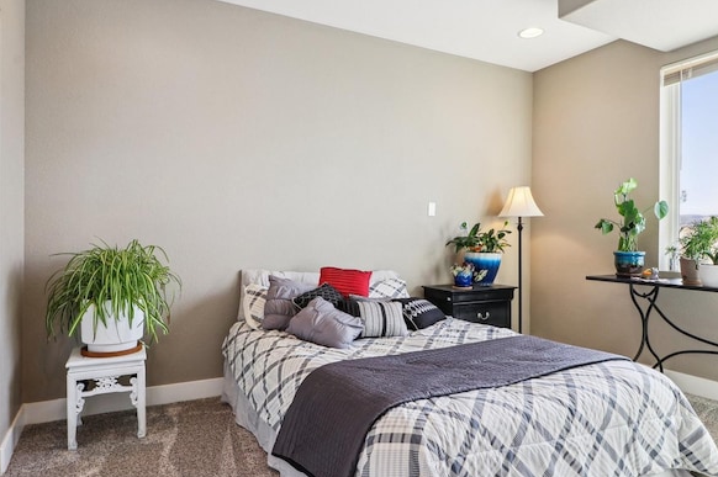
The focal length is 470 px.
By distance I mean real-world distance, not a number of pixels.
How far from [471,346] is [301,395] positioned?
2.95 feet

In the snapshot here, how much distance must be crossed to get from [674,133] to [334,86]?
8.24 ft

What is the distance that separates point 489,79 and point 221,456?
366cm

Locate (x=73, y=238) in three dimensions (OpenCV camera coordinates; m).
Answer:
(-1.67, 0.00, 2.73)

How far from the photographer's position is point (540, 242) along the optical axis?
14.4ft

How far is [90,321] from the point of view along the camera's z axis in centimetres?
237

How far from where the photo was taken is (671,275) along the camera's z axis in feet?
11.3

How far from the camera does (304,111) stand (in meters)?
3.39

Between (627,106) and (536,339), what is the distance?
2299 mm

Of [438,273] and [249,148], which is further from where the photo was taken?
[438,273]

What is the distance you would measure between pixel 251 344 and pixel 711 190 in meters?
3.21

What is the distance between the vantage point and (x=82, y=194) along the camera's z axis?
274 centimetres

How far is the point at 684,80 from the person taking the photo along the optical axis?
339 cm

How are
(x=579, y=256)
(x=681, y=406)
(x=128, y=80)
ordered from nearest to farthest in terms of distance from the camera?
(x=681, y=406) → (x=128, y=80) → (x=579, y=256)

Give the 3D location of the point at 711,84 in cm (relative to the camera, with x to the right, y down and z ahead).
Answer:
(242, -106, 327)

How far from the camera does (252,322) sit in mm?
2880

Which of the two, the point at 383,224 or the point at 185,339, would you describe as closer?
the point at 185,339

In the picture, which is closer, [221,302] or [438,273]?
[221,302]

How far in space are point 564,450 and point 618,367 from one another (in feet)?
1.87

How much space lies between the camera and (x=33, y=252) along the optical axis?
2.64 metres

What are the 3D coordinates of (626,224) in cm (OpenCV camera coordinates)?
(189, -10, 334)

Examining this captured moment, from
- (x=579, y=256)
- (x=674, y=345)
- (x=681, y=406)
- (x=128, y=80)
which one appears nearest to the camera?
(x=681, y=406)

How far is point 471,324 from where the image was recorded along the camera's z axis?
2895 mm
